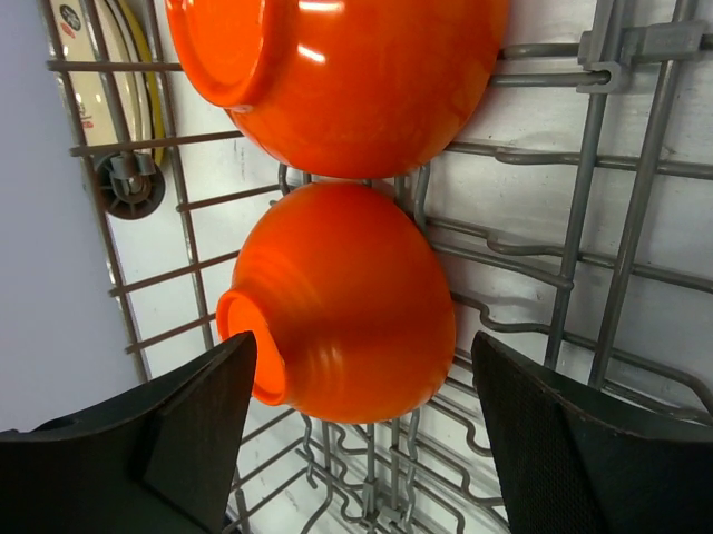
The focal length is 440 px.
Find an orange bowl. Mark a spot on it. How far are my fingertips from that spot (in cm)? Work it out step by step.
Where the fingertips would meet: at (361, 326), depth ≈ 14.9 cm
Orange bowl: at (348, 88), depth ≈ 11.7 cm
Ahead = object depth − fingertip depth = 11.7 − 14.9 = -3.2 cm
Right of the fingertips ≈ -0.3 cm
Down from the fingertips ≈ -6.8 cm
Straight-line distance = √(ahead² + right² + down²) = √((-3.2)² + (-0.3)² + (-6.8)²) = 7.5 cm
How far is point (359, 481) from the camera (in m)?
0.28
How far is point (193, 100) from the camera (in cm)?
27.6
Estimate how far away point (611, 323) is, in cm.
13.3
